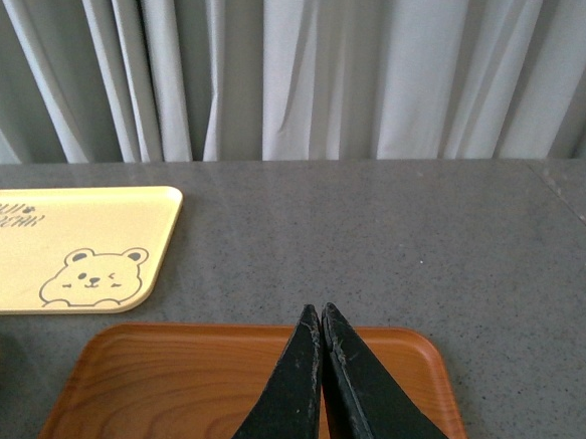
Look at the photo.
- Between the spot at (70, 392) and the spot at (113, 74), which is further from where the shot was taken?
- The spot at (113, 74)
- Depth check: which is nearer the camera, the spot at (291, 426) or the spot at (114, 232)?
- The spot at (291, 426)
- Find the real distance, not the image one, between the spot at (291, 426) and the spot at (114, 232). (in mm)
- 487 mm
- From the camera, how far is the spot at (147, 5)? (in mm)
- 508 mm
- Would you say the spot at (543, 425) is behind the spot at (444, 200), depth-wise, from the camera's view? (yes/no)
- No
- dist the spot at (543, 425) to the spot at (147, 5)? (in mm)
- 606 mm
